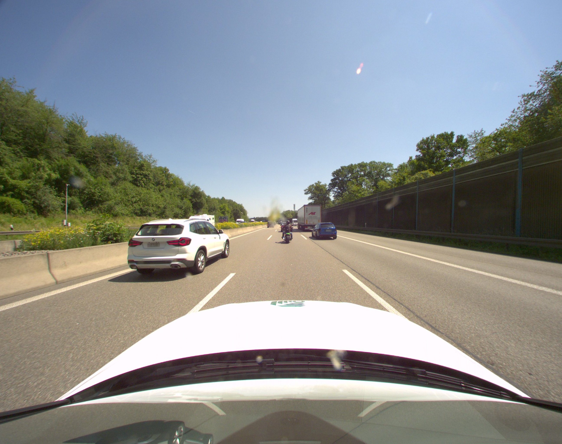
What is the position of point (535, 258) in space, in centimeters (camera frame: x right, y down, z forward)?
(966, 143, 809)

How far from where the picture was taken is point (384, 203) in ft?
80.8

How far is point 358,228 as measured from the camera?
96.7 ft

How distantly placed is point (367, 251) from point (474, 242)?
281 inches

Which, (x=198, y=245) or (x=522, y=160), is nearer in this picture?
(x=198, y=245)

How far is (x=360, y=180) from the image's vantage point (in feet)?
241

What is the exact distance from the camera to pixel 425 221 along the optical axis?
57.3 ft

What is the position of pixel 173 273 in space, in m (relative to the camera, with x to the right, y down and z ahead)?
(-2.70, 1.26, 5.11)

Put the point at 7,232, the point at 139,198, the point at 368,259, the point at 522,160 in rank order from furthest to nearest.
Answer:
the point at 139,198 → the point at 7,232 → the point at 522,160 → the point at 368,259

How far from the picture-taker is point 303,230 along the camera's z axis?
33.8m

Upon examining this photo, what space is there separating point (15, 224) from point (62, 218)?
6.97 m

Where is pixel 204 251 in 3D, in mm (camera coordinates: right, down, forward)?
(-2619, 990, 6846)

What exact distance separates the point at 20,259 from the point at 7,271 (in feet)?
1.11

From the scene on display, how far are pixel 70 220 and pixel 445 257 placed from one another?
4155cm

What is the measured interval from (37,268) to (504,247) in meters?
17.6

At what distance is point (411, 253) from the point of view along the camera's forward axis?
31.9ft

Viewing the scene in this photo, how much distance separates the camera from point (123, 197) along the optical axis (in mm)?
42957

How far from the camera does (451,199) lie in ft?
48.4

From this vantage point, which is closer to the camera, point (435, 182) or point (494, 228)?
point (494, 228)

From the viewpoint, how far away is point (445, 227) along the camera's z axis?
15.3m

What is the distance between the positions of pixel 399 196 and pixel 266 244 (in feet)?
50.9

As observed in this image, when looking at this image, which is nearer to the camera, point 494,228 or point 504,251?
point 504,251

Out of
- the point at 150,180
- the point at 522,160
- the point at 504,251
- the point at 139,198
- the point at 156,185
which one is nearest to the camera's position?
the point at 504,251
